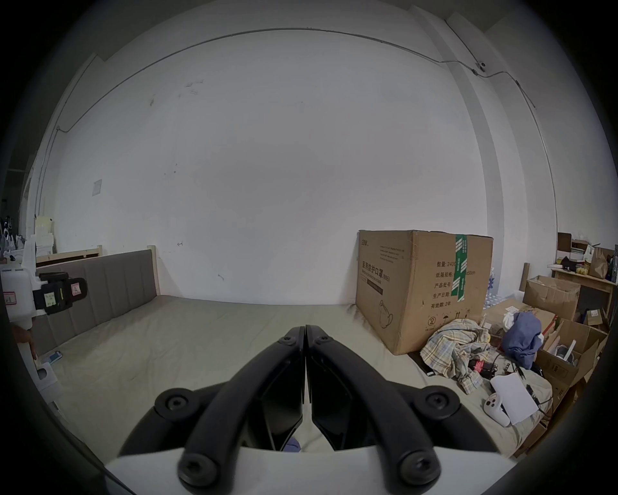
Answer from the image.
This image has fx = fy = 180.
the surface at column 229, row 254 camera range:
45.0 in.
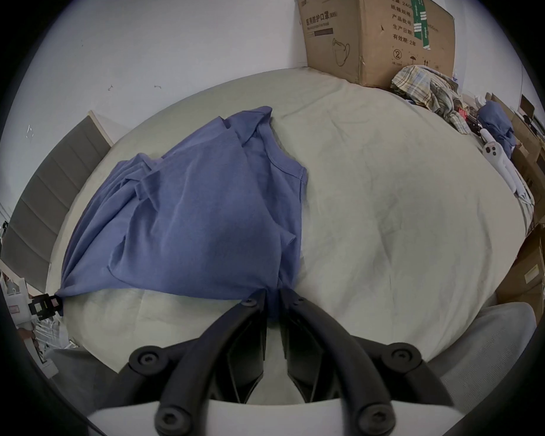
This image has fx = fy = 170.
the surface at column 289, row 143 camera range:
8.5 in.
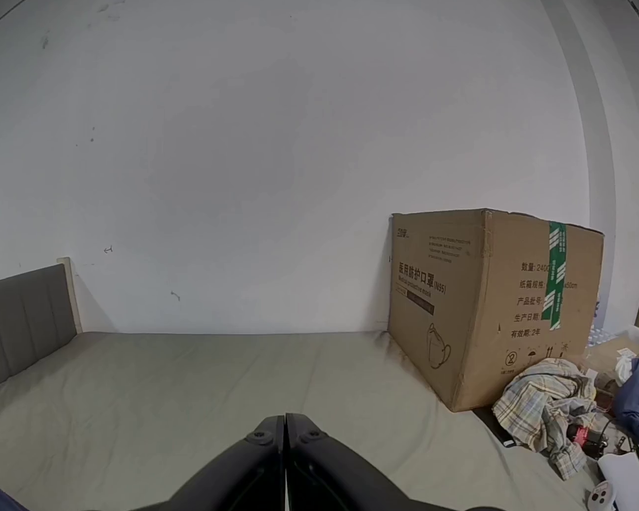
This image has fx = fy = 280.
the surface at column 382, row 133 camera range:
43.8 in.
